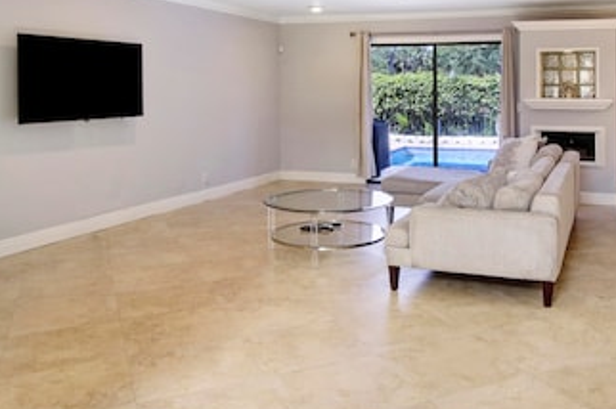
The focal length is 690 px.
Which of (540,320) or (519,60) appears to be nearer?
(540,320)

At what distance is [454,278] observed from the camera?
189 inches

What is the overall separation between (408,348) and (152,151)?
4.77 metres

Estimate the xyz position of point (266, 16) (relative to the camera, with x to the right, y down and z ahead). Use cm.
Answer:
(-53, -258, 958)

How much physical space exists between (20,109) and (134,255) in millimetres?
1479

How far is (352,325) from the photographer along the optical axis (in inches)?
156

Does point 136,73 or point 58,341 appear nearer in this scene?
point 58,341

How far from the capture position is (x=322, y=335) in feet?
12.6

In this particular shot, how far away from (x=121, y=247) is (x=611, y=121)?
569cm

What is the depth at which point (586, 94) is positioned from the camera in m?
7.97

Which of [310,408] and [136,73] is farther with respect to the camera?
[136,73]

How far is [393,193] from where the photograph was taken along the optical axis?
7024 millimetres

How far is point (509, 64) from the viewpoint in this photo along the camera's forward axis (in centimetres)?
860

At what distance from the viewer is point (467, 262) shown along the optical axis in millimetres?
4346

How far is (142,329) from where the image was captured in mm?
4086

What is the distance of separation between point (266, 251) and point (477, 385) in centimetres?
302

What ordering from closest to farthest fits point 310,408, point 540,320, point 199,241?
point 310,408 < point 540,320 < point 199,241

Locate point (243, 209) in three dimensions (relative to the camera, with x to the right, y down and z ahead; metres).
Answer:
(-0.69, 0.05, 7.88)

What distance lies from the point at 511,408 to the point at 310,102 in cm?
752

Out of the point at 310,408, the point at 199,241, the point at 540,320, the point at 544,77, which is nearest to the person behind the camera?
the point at 310,408

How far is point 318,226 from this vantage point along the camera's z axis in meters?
6.53

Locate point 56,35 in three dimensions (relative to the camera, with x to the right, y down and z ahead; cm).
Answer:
(-214, -147, 635)

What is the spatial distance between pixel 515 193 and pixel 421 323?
1076 millimetres
